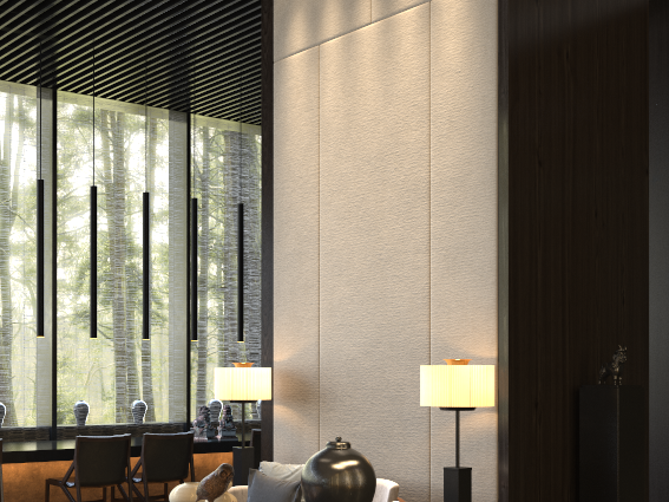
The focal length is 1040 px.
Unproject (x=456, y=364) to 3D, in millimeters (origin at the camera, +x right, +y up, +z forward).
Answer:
(618, -581, 5387)

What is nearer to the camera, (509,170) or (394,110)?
(509,170)

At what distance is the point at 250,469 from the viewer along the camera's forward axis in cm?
619

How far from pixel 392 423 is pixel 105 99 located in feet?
17.6

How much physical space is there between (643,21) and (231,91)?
443cm

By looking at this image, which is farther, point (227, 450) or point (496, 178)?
point (227, 450)

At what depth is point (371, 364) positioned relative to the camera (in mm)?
6299

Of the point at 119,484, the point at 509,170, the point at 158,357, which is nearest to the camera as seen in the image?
the point at 509,170

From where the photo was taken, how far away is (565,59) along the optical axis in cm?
601

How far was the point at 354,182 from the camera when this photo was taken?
654 cm

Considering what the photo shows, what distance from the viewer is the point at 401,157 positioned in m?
6.25

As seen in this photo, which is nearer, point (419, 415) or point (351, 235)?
point (419, 415)

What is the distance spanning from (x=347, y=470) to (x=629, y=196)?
2970 millimetres

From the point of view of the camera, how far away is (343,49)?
22.0 feet

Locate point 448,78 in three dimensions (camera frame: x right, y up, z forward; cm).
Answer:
(62, 94, 602)

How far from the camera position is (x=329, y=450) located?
13.9 feet

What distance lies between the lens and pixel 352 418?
6.39 meters

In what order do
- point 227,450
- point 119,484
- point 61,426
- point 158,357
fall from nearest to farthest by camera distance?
point 119,484
point 227,450
point 61,426
point 158,357

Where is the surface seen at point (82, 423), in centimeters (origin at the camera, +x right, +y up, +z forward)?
(-241, -164, 974)

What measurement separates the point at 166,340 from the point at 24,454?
2938 millimetres

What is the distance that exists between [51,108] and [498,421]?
5912 mm

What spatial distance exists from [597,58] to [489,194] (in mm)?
1111

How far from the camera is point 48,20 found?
8081 millimetres
